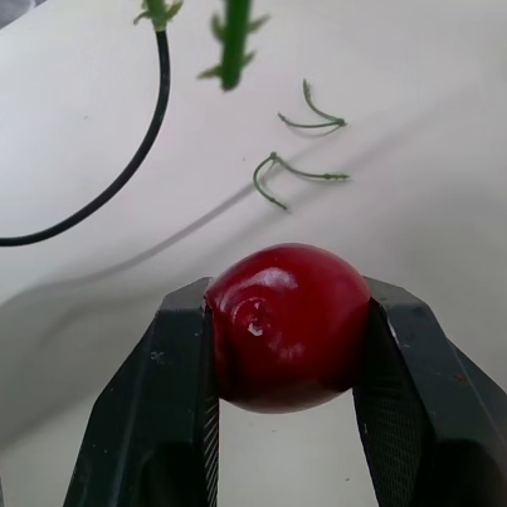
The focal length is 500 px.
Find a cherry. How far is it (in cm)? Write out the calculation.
Pixel: (288, 307)
Edges: (281, 246), (302, 408)
Size in pixels = √((302 - 281)² + (408 - 246)²) = 163 px
True size ≈ 2.7 cm
Distance = focal length · true size / size in pixels = 500 · 2.7 / 163 = 8.3 cm
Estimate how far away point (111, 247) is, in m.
0.29
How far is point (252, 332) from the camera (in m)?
0.08
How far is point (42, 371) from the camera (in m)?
0.26
